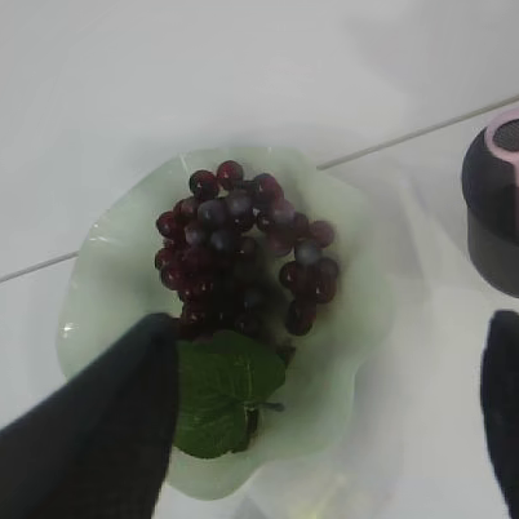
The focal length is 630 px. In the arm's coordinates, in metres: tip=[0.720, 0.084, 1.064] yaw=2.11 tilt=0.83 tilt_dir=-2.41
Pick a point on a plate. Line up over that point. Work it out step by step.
Plate: at (350, 325)
Going straight down, the gripper lands at: (424, 450)
Error right in the picture ≈ -0.040 m
Error up in the picture ≈ 0.071 m
Picture right, in the arm's axes = (cos(yaw), sin(yaw)) = (cos(2.11), sin(2.11)) = (-0.513, 0.858)
Picture up, in the arm's axes = (-sin(yaw), cos(yaw)) = (-0.858, -0.513)
Move = error right · picture right + error up · picture up = -0.040 · (-0.513, 0.858) + 0.071 · (-0.858, -0.513) = (-0.040, -0.071) m
New position = tip + move = (0.720, 0.084) + (-0.040, -0.071) = (0.680, 0.013) m
Length of the move = √((-0.040)² + (-0.071)²) = 0.081 m
Already lined up (within 0.02 m)? 0.081 ≥ 0.02, so no
